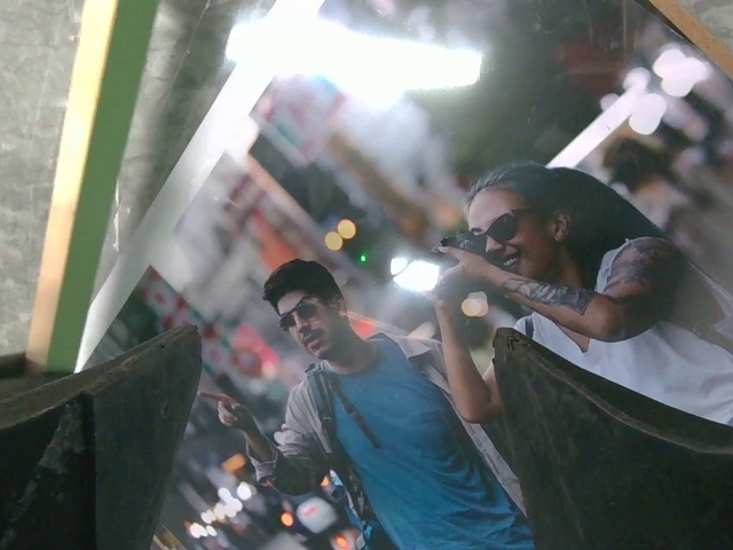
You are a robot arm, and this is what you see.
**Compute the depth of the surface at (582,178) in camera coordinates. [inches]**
7.0

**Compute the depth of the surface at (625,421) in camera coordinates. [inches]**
3.0

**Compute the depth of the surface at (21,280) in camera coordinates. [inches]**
12.6

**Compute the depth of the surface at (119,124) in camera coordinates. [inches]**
8.2

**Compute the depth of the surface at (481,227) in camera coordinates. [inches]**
7.7

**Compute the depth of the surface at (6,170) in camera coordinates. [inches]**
11.5

